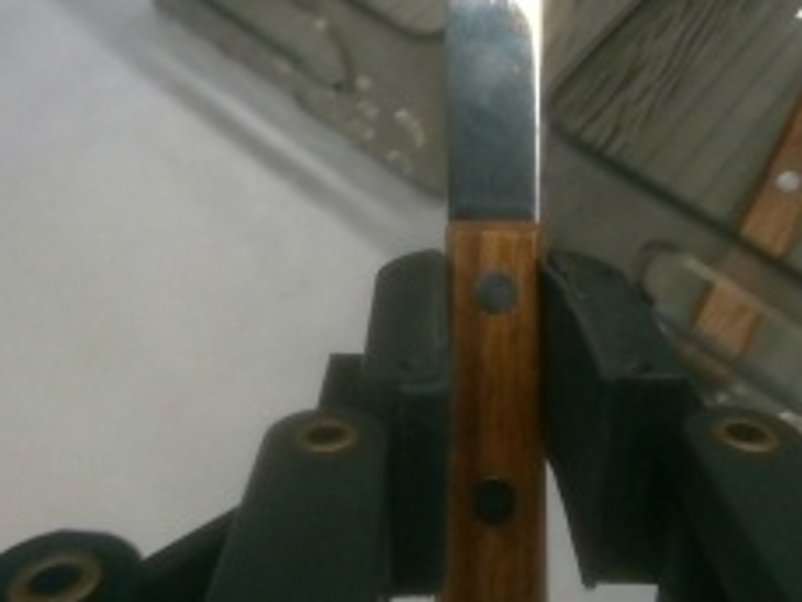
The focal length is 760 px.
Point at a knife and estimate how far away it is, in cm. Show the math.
Pixel: (492, 600)
Edges: (450, 259), (537, 259)
Apparent size = 537 - 450 = 87 px
Physical size ≈ 1.0 cm
Distance from the camera = focal length · physical size / apparent size = 760 · 1.0 / 87 = 8.7 cm
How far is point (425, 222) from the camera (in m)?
0.242
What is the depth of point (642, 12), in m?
0.178
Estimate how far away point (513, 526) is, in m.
0.082
